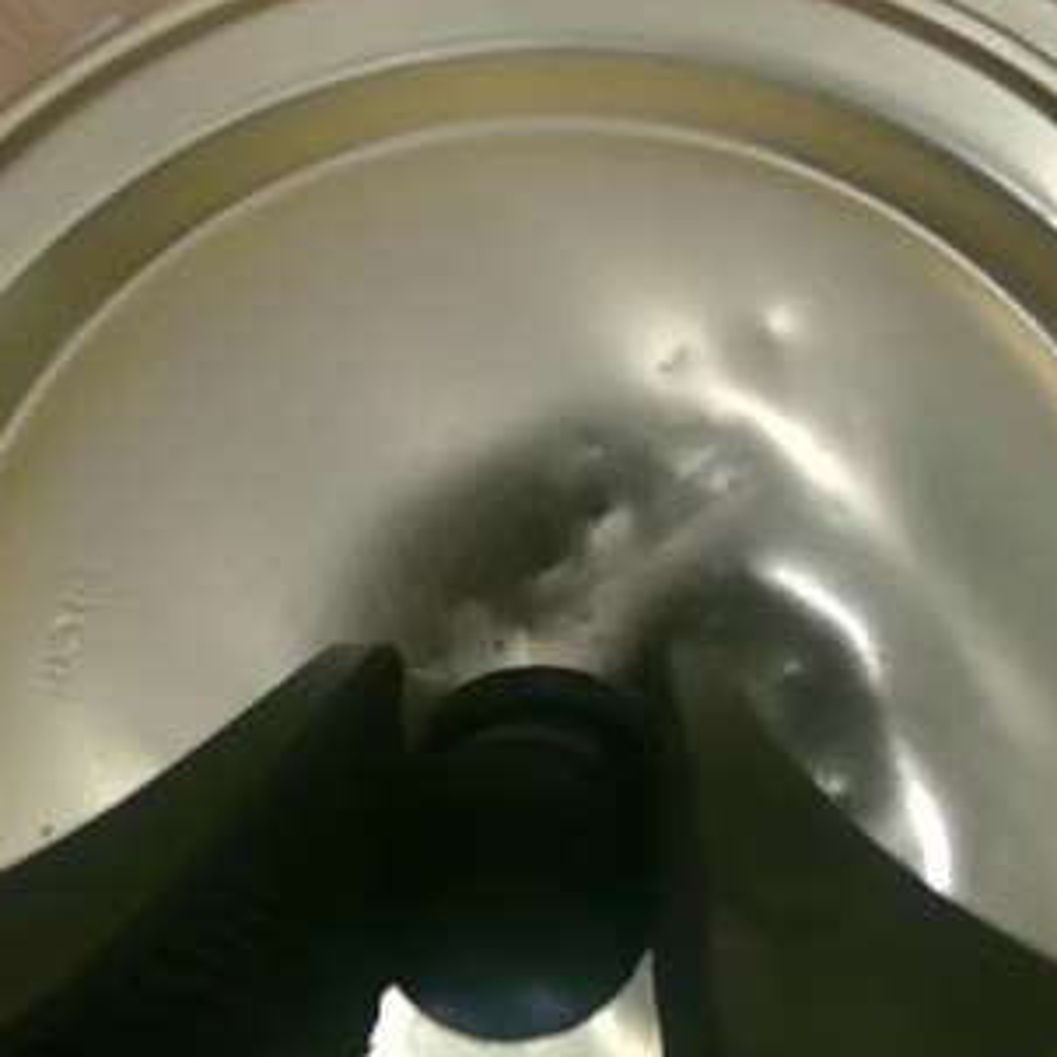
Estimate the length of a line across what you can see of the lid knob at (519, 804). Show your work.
Actual size ≈ 3.0 cm
Edge pixels: (519, 670), (519, 1041)
Size in the image = 1041 − 670 = 371 px
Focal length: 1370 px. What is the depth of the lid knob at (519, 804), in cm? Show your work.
Depth = focal length × actual size ÷ size in the image = 1370 × 3.0 ÷ 371 = 11.1 cm
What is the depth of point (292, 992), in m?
0.095
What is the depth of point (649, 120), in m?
0.135
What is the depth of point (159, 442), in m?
0.138
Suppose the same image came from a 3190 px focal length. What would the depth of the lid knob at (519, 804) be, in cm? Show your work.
Depth = focal length × actual size ÷ size in the image = 3190 × 3.0 ÷ 371 = 25.8 cm
